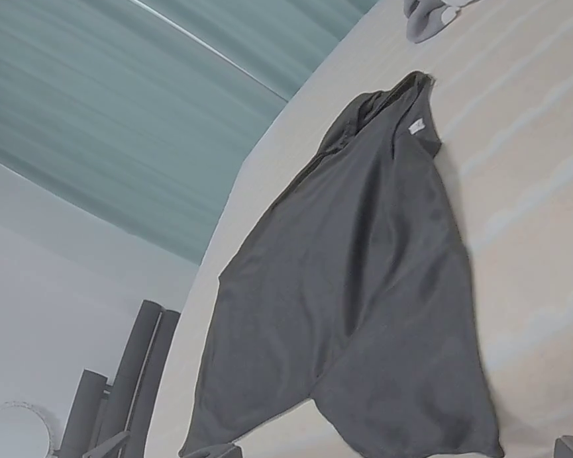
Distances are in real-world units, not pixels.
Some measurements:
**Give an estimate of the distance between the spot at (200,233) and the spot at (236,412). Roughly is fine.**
about 2441 mm

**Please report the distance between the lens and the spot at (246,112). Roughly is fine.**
about 1988 mm

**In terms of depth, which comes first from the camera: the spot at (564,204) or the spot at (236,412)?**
the spot at (564,204)

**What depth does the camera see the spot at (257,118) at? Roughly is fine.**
about 1999 mm

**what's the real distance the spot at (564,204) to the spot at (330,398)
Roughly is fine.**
about 224 mm

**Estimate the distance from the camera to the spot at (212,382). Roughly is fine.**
about 536 mm

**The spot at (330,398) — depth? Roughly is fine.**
about 257 mm

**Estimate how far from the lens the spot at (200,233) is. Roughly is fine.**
about 2762 mm

